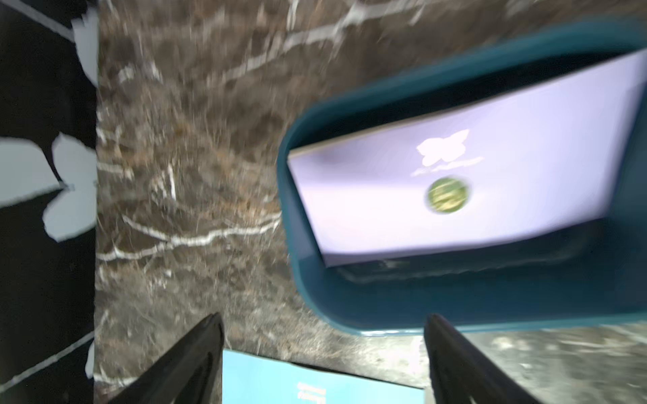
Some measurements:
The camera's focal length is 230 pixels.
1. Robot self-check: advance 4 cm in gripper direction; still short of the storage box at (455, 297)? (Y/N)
Y
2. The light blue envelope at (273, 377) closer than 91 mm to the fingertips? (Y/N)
N
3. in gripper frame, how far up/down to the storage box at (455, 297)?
Down: 6.0 cm
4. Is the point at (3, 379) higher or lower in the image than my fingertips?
Lower
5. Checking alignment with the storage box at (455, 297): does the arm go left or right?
Right
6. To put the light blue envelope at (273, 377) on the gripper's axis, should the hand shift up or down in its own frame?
Down
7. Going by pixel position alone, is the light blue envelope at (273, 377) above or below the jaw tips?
Below
